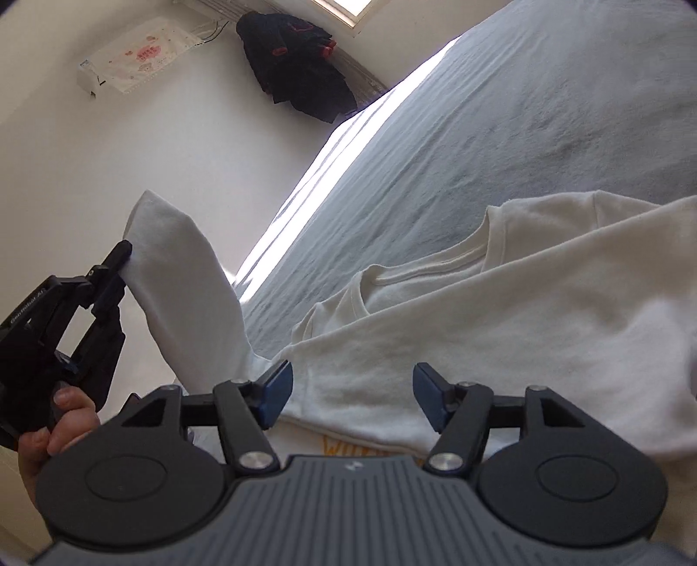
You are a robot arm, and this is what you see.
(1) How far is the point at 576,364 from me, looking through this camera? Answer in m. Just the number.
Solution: 0.118
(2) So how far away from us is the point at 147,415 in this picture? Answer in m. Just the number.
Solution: 0.071
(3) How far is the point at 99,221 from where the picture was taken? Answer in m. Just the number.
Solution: 1.410
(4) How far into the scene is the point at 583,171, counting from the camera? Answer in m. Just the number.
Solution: 0.168
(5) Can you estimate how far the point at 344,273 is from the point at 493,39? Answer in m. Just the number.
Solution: 0.672
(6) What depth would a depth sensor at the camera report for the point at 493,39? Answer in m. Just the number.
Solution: 0.534
